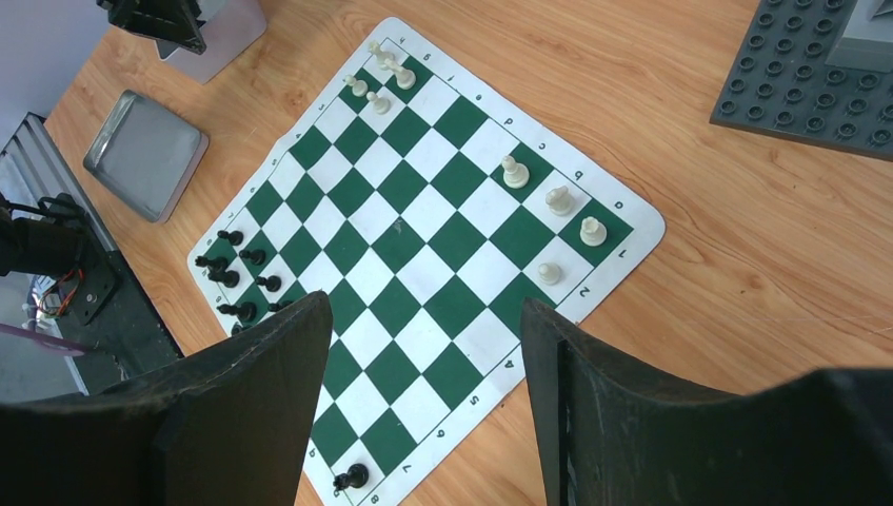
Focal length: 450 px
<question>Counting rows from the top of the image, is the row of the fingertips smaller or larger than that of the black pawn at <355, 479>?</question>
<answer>Smaller</answer>
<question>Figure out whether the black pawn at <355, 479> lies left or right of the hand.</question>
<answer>Left</answer>
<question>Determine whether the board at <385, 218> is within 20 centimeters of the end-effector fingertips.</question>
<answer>No</answer>
